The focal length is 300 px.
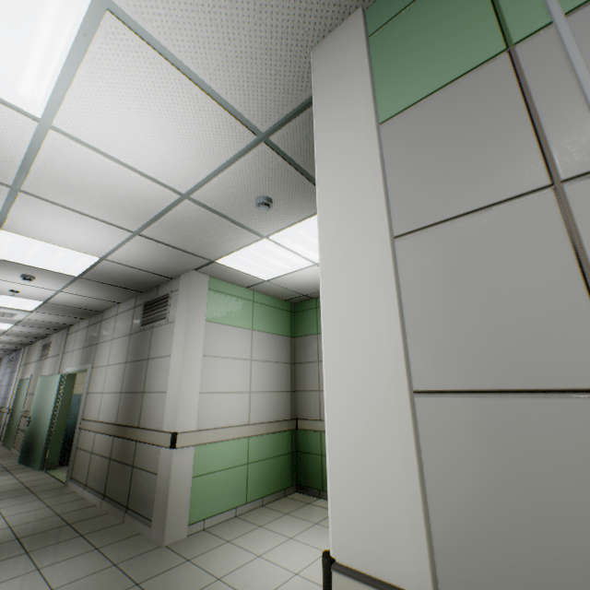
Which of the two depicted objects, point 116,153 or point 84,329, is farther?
point 84,329

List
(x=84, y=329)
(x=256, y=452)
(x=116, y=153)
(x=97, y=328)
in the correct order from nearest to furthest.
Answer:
(x=116, y=153) < (x=256, y=452) < (x=97, y=328) < (x=84, y=329)

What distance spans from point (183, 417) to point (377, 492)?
3474 millimetres

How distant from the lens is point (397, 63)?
3.85 feet

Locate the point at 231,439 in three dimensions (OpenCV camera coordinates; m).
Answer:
(-0.89, 2.04, 4.17)

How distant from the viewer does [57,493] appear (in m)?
5.00

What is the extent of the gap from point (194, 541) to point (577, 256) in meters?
4.32

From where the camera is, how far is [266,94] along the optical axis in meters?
1.75

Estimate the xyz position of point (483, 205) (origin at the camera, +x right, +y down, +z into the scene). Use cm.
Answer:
(54, -26, 85)

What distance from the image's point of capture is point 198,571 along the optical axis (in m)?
2.80

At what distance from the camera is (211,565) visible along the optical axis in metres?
2.88

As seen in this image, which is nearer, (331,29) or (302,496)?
(331,29)

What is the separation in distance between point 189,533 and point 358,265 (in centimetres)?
410

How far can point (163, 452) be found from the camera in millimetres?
3654

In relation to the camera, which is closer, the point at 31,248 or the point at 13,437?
the point at 31,248

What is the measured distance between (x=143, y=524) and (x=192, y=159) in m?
4.19

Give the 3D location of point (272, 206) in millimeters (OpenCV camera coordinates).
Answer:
(-209, -822, 2725)

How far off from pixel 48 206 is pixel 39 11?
73.7 inches

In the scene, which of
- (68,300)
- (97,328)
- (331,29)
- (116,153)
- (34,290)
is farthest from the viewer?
(97,328)

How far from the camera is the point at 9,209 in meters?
2.84

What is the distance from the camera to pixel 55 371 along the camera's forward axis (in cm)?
766

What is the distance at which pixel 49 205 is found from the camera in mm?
2754

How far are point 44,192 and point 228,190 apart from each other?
1602mm
